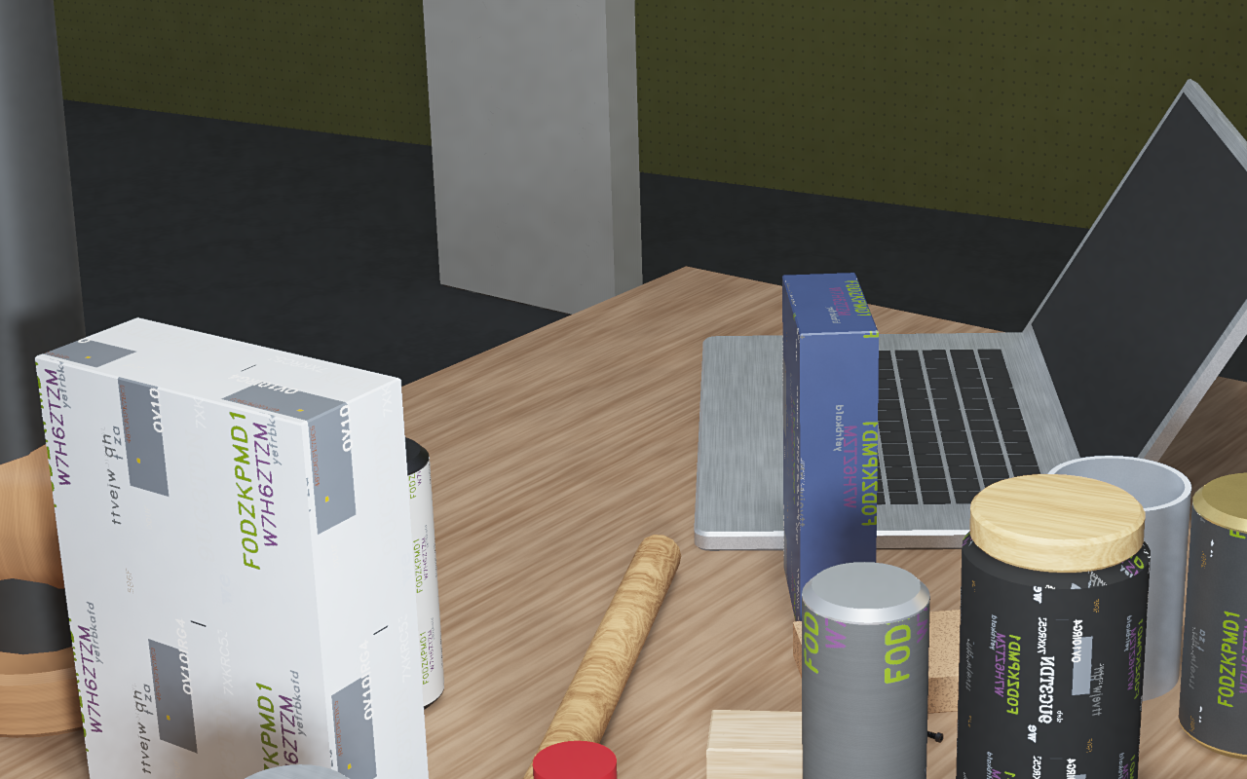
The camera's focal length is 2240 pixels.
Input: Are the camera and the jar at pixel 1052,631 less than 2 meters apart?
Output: yes
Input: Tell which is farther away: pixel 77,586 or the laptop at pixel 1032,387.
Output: laptop at pixel 1032,387
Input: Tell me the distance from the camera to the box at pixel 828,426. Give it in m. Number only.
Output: 1.126
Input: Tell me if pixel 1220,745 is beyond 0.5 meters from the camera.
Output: yes
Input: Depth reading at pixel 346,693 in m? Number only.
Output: 0.947
